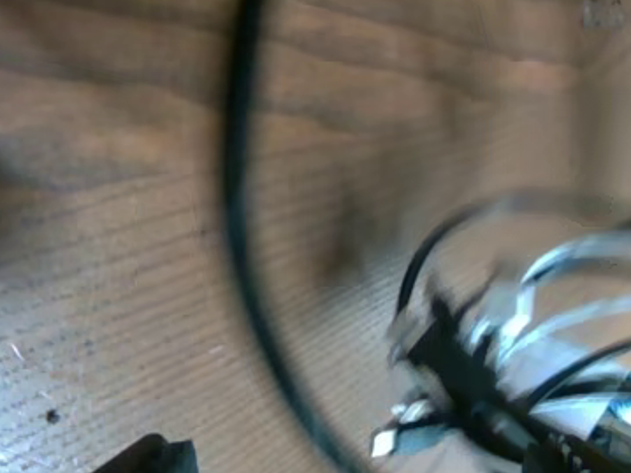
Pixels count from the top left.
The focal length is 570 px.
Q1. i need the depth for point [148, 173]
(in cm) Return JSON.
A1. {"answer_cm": 13.4}

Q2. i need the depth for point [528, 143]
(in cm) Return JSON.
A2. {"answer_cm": 30.1}

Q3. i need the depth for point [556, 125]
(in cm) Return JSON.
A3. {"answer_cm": 32.7}

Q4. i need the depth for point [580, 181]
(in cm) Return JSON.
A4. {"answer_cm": 39.2}

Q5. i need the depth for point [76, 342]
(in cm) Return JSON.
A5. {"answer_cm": 13.1}

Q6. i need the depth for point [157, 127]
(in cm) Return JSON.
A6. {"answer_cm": 13.3}

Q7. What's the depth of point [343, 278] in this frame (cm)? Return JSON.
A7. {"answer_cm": 20.2}

